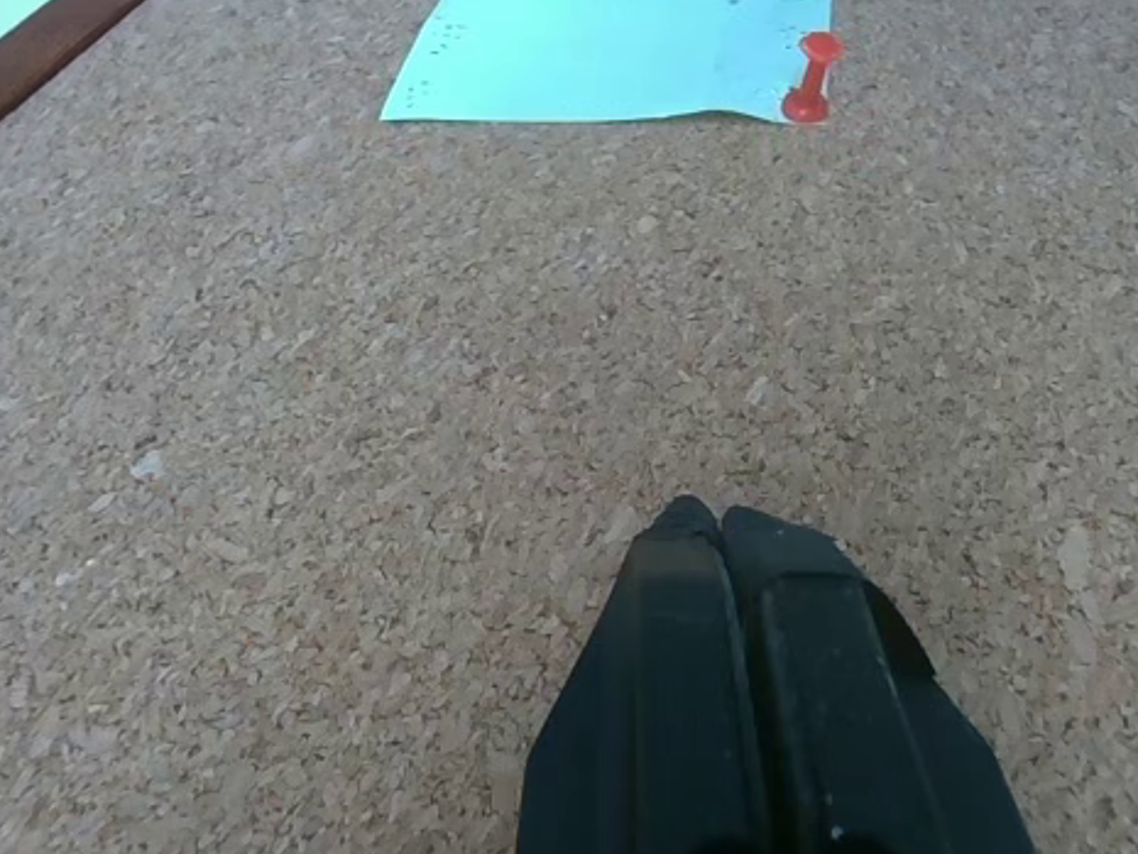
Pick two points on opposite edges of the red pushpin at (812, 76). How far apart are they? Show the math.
True size ≈ 1.5 cm
Edge pixels: (801, 123), (824, 33)
Apparent size = √((824 - 801)² + (123 - 33)²) = 93 px
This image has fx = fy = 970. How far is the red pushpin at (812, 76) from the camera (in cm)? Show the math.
Depth = focal length · true size / apparent size = 970 · 1.5 / 93 = 15.6 cm
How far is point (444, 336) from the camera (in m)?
0.130
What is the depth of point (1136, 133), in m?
0.145
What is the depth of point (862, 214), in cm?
13.9
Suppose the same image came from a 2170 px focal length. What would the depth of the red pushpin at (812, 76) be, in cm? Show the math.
Depth = focal length · true size / apparent size = 2170 · 1.5 / 93 = 35.0 cm
